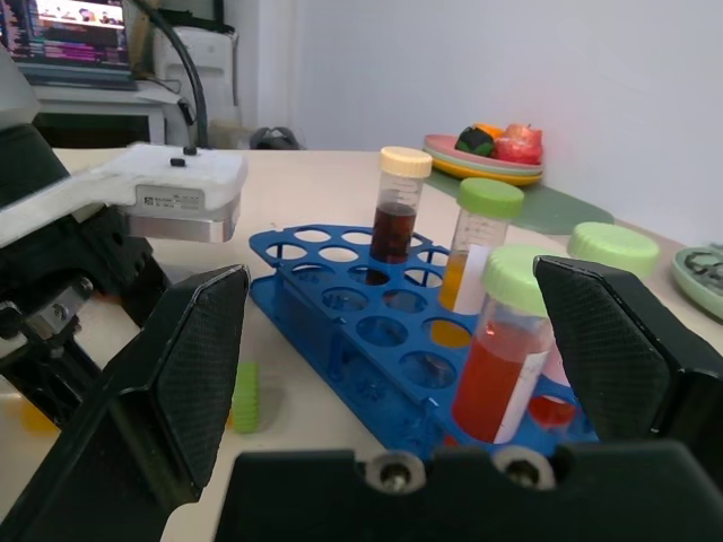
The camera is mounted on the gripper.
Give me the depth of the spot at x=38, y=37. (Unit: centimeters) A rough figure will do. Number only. 124
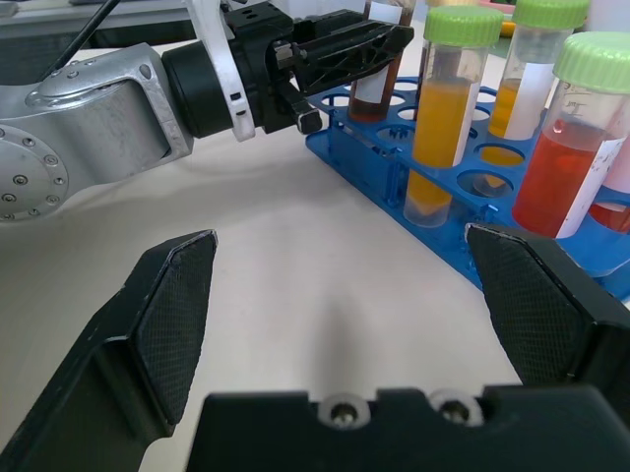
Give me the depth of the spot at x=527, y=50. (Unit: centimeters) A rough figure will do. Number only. 20
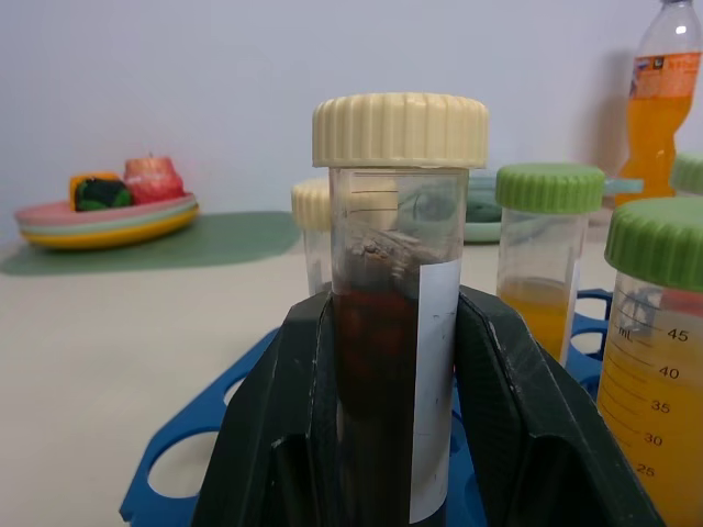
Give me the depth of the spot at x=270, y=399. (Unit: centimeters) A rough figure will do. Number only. 6
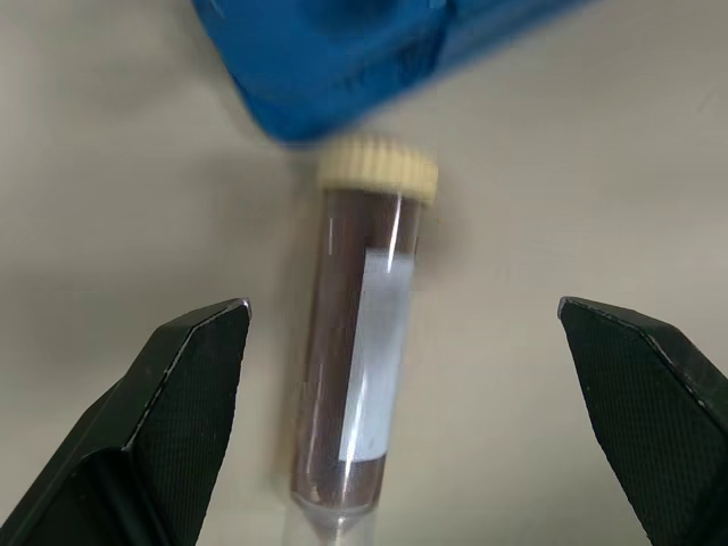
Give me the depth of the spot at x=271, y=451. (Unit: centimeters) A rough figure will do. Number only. 15
